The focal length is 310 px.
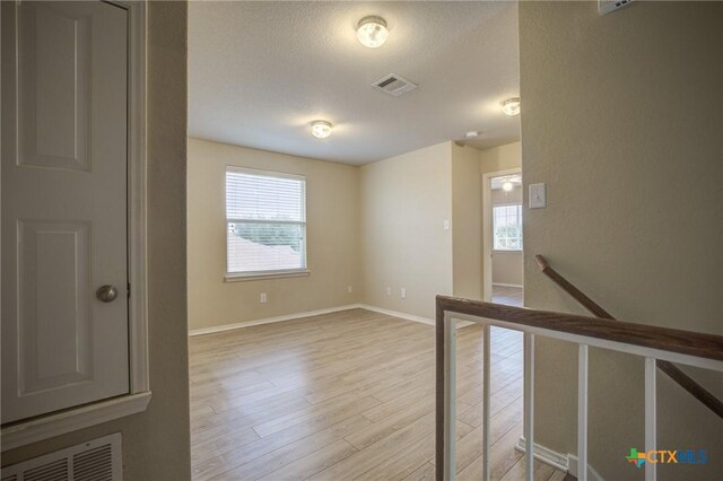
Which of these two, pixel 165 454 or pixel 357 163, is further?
pixel 357 163

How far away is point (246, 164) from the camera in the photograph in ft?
13.6

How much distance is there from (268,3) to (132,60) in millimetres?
964

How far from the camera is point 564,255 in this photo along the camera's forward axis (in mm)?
1560

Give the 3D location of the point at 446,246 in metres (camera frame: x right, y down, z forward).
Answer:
(1.10, 0.08, 4.05)

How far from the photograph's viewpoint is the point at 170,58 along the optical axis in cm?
111

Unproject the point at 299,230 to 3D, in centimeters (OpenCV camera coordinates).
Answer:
(-91, -14, 466)

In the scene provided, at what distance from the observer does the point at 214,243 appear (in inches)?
153

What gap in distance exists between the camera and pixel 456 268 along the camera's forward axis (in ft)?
13.3

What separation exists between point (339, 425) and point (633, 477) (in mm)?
1429

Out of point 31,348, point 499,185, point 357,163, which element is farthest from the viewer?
point 499,185

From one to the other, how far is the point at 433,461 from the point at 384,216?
3.66 meters

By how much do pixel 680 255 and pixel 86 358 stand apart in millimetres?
2157

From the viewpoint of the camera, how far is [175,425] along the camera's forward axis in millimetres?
1112

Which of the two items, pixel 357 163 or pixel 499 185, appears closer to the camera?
pixel 357 163

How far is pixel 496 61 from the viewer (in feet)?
7.25

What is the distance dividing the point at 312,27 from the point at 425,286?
3330 millimetres

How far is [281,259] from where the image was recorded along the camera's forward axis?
14.7ft

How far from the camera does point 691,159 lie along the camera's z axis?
1.23 meters

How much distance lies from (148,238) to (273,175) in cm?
349

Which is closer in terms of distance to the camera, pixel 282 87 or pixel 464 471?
pixel 464 471

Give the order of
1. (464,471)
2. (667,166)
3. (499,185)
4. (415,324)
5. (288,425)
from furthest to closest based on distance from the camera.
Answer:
(499,185)
(415,324)
(288,425)
(464,471)
(667,166)

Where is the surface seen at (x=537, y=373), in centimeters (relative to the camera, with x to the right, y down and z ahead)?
(92, 69, 164)
